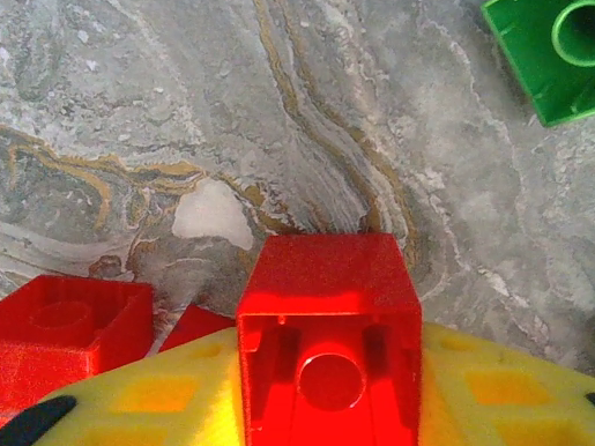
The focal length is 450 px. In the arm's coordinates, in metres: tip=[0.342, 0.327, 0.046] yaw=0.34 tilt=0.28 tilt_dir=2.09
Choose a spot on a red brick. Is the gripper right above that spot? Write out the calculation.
Red brick: at (325, 292)
Spot straight below the gripper: (331, 348)
Error right in the image ~ 0.000 m
Error up in the image ~ 0.015 m
Image right, in the arm's axes = (cos(yaw), sin(yaw)) = (cos(0.34), sin(0.34)) = (0.943, 0.333)
Image up, in the arm's axes = (-sin(yaw), cos(yaw)) = (-0.333, 0.943)
Move = error right * image right + error up * image up = 0.000 * (0.943, 0.333) + 0.015 * (-0.333, 0.943) = (-0.005, 0.014) m
Goal = tip + move = (0.342, 0.327) + (-0.005, 0.014) = (0.337, 0.341) m
Distance to move = sqrt((-0.005)**2 + 0.014**2) = 0.015 m
Lined up (within 0.02 m)? 0.015 < 0.02, so yes
